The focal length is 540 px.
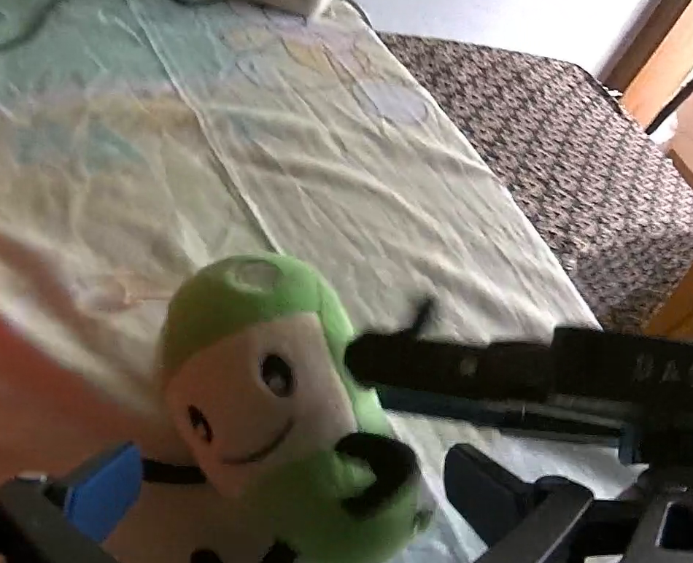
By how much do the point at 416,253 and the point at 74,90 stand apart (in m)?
0.25

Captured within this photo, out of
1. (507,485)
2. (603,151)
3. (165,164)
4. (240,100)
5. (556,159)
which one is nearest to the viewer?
(507,485)

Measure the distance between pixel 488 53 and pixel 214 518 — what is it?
90.7 centimetres

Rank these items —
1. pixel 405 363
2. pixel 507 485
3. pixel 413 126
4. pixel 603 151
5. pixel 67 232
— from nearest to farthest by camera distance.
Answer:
pixel 507 485 → pixel 405 363 → pixel 67 232 → pixel 413 126 → pixel 603 151

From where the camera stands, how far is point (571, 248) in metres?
0.62

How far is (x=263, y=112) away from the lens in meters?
0.36

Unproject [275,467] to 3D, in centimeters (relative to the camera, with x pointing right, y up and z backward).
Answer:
(-2.2, -5.8, -16.0)

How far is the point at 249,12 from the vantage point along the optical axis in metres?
0.45

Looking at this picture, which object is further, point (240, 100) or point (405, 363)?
point (240, 100)

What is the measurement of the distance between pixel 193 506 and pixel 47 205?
17.5cm

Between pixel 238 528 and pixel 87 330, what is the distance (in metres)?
0.11

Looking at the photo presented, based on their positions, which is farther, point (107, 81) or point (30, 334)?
point (107, 81)

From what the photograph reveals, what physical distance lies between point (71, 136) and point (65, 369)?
15.8 cm

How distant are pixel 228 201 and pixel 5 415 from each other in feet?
0.55

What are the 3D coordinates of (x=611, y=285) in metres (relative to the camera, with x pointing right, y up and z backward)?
(0.429, -0.001, -0.803)

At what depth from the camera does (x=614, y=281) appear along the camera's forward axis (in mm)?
797

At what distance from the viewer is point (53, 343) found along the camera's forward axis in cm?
21.3

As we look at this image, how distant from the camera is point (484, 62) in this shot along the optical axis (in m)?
0.85

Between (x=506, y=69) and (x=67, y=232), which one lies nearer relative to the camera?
(x=67, y=232)

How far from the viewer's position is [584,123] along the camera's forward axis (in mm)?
873

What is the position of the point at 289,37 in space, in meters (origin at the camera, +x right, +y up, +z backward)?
(-0.046, 0.215, -0.440)

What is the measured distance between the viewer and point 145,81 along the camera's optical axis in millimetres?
343

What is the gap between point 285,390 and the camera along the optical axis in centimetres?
16.0
